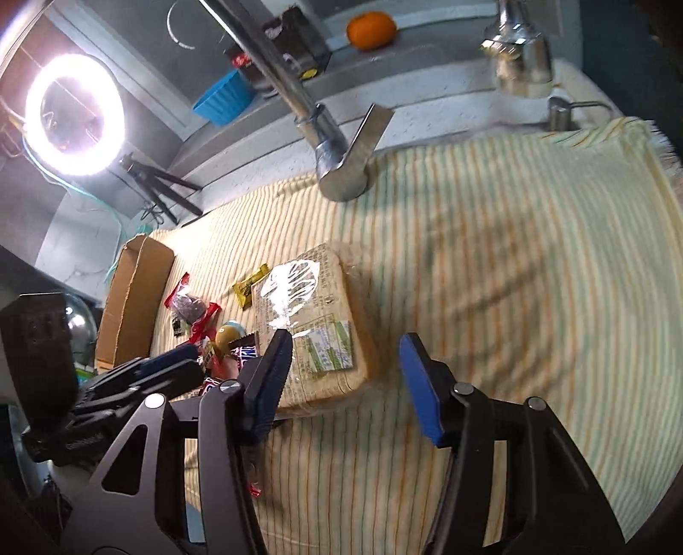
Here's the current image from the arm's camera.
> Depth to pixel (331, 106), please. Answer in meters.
Close to 0.344 meters.
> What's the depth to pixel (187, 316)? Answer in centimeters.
Pixel (187, 316) sits about 24.9 centimeters away.
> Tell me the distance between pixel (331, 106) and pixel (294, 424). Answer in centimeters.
Straight line: 40.7 centimeters.
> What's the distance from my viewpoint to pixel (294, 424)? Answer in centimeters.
Roughly 18.2 centimeters from the viewpoint.
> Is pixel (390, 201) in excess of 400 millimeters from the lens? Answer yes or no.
No.
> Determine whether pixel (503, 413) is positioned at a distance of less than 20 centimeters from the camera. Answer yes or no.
Yes.
